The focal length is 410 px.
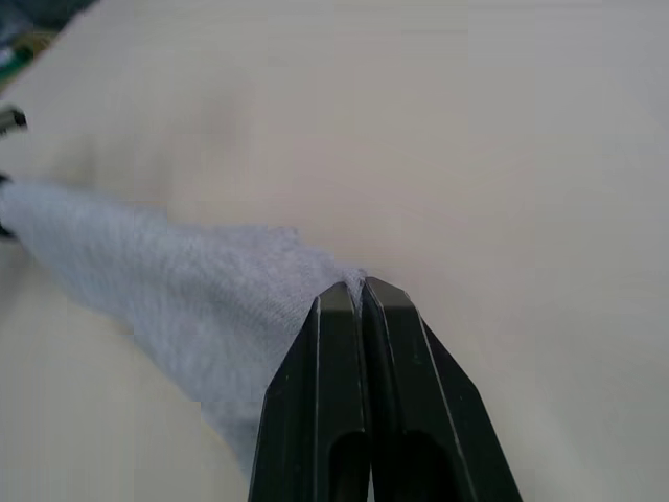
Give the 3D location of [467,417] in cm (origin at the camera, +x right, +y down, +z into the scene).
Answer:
(1.9, 2.4, 5.9)

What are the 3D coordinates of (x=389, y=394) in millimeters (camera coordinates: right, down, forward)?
(8, 22, 62)

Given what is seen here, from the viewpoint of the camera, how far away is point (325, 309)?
0.248ft

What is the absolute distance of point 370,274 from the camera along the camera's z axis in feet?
0.49

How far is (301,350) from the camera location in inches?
2.81

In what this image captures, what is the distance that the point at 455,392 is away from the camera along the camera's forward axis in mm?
62

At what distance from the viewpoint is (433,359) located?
6.7 centimetres

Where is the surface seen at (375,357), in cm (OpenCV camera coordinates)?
(0.7, 1.9, 7.2)

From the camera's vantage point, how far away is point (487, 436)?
5.8 cm

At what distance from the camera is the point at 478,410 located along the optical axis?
61mm

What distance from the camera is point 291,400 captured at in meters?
0.06

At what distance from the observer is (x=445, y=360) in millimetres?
67
